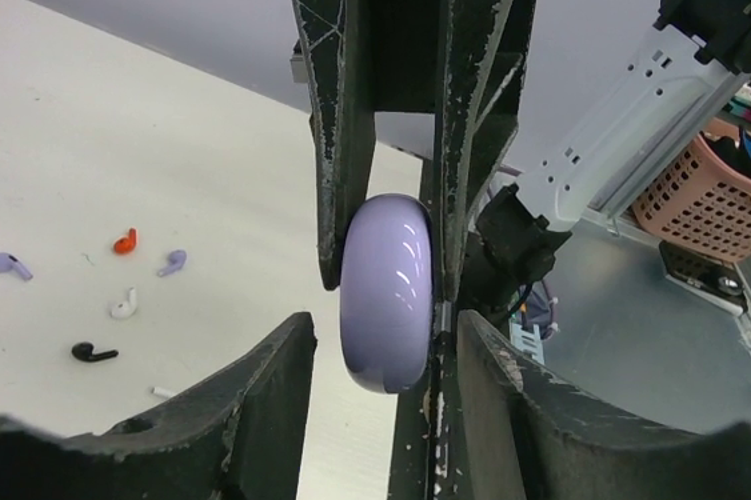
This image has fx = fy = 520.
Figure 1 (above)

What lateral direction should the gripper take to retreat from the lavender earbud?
right
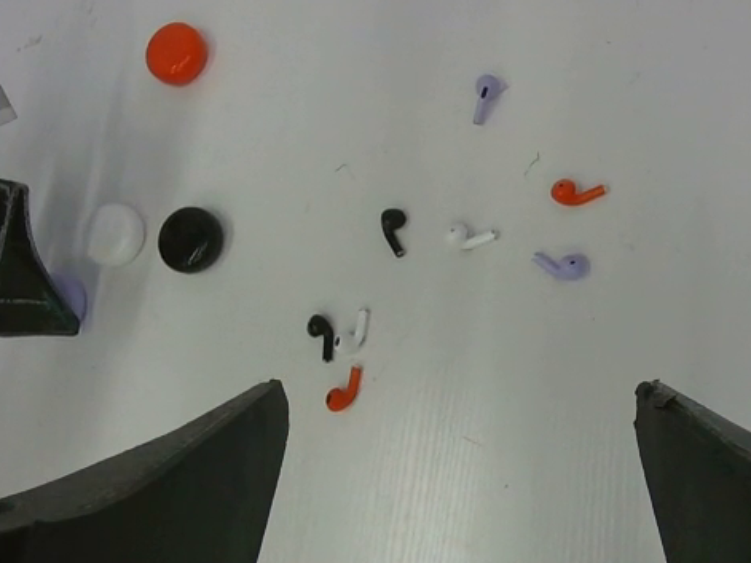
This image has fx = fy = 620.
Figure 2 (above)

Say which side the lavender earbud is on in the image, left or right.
right
